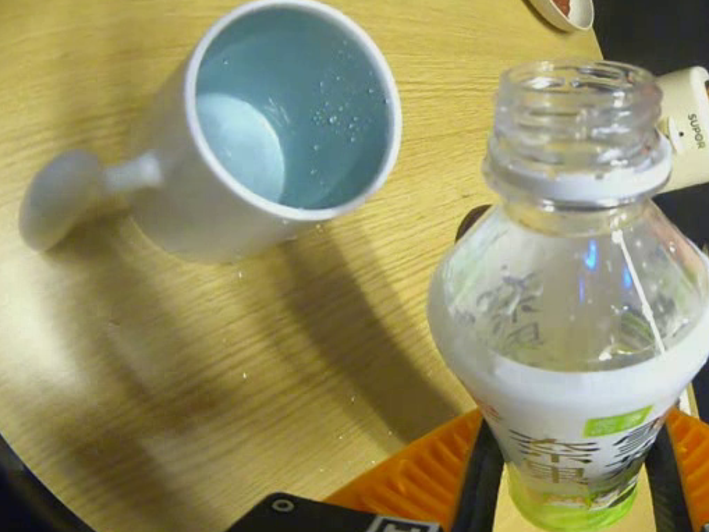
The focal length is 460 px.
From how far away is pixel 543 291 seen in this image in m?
0.07

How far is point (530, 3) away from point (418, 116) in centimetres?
32.2

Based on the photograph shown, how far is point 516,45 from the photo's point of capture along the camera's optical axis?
16.30 inches

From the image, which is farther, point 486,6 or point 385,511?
point 486,6

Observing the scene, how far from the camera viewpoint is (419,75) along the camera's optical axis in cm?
31.8

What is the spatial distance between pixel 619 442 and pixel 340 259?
0.604 feet

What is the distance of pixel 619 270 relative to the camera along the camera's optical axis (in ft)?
0.22

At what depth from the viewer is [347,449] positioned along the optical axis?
0.23 metres

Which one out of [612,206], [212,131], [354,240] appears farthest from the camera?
[354,240]

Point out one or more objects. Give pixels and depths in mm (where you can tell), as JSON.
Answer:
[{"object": "white mug", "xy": [258, 142], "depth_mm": 207}, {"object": "round wooden table", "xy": [233, 373], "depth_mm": 204}, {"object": "cream plug adapter", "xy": [698, 126], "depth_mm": 291}, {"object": "clear plastic bottle", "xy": [580, 288]}]

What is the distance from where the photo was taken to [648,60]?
49.9 centimetres

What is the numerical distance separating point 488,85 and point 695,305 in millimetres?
370

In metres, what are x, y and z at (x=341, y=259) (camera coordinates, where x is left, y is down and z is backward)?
(0.007, -0.004, -0.249)

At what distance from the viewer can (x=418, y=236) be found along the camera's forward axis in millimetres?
289

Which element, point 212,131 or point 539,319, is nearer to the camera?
point 539,319

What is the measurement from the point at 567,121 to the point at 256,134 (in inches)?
6.83

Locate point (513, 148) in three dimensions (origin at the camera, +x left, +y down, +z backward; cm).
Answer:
(-2.4, -2.1, -6.7)

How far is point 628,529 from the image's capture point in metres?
0.39
